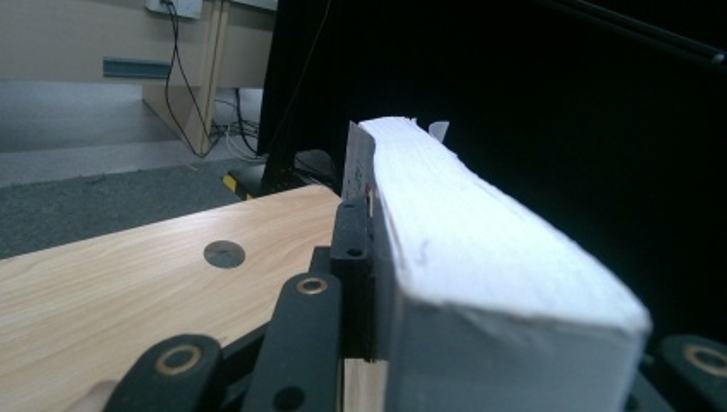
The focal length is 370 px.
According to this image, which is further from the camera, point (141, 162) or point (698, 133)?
point (141, 162)

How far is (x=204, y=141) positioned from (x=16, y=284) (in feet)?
4.773

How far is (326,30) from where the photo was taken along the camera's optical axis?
135.3 cm

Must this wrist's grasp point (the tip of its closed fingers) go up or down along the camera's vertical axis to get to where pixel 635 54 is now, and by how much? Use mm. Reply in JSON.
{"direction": "up", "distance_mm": 364}

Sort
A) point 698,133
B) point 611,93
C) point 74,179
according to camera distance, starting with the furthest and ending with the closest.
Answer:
point 74,179
point 611,93
point 698,133

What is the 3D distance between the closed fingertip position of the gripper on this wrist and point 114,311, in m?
0.358

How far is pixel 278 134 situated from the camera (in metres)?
1.543

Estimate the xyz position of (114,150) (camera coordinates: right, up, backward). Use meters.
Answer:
(-1.035, 0.230, -1.525)

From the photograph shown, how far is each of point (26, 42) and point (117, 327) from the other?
1183 millimetres

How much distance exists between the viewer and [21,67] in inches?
42.86

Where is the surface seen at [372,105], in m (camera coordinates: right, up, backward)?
(0.034, 0.406, -1.509)

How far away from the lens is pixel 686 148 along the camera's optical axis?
0.833 m

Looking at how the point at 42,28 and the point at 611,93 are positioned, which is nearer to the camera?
the point at 611,93

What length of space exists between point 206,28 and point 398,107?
2.562ft

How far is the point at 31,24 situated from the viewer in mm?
1046

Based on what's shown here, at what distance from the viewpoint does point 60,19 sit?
1082mm

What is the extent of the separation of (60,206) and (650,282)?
174.1 centimetres

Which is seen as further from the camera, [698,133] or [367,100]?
[367,100]

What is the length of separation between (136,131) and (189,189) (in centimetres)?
47.3

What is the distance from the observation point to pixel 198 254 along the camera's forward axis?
44.5 centimetres

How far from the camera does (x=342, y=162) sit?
1.701m

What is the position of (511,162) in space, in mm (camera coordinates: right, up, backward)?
(449, 133, -1133)

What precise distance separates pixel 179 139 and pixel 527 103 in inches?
59.50

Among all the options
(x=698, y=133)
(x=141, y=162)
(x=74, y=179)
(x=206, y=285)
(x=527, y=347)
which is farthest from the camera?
(x=141, y=162)

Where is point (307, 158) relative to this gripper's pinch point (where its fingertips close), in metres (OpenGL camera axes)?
(-0.280, 0.231, -1.658)

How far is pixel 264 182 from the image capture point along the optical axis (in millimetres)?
1662

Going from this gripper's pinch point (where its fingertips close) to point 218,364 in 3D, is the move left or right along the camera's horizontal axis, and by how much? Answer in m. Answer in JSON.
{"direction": "left", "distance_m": 0.034}
